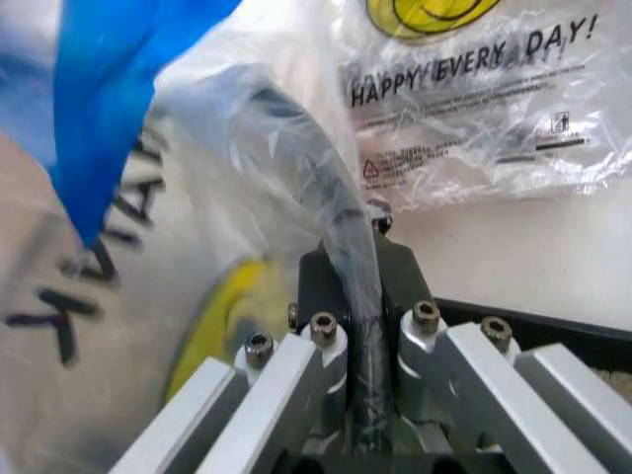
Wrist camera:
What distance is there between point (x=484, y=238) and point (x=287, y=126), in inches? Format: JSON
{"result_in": 13.2}

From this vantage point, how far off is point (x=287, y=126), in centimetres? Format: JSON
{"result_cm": 12.1}

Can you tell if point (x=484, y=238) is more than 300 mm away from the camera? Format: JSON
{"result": true}

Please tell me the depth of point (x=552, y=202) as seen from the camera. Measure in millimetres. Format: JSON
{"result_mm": 336}

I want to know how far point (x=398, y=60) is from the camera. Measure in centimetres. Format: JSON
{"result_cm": 31.8}

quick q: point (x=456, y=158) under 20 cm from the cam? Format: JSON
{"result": false}

